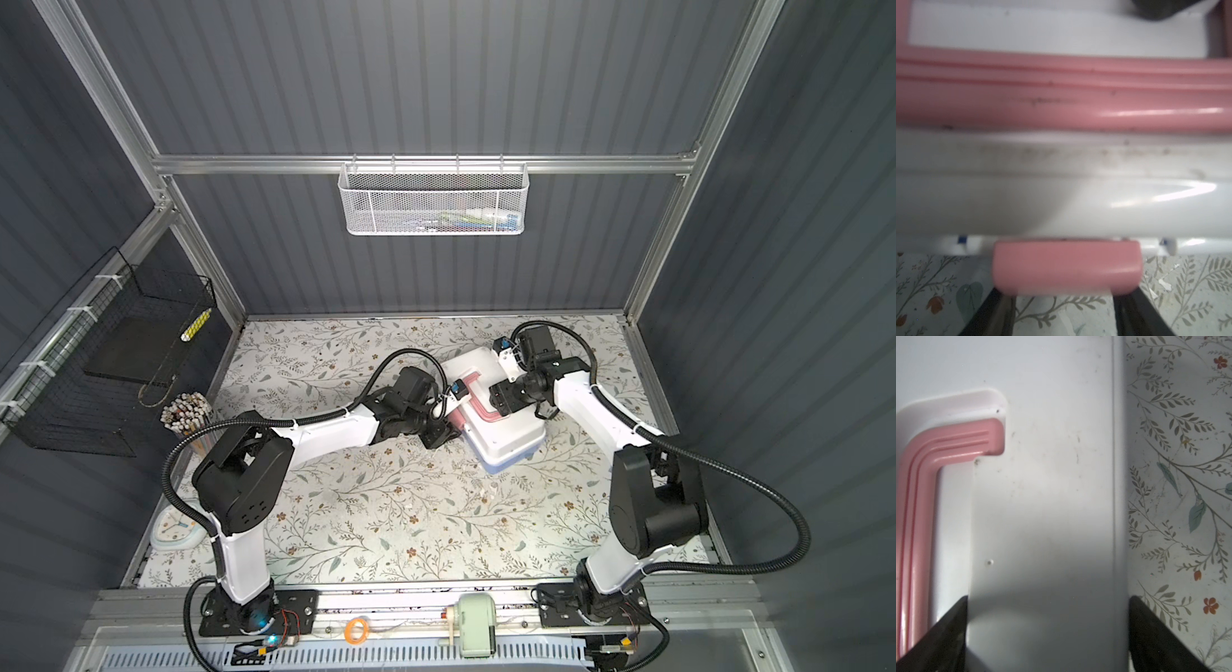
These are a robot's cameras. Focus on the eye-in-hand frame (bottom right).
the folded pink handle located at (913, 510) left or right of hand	left
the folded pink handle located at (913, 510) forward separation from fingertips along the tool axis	2.1 cm
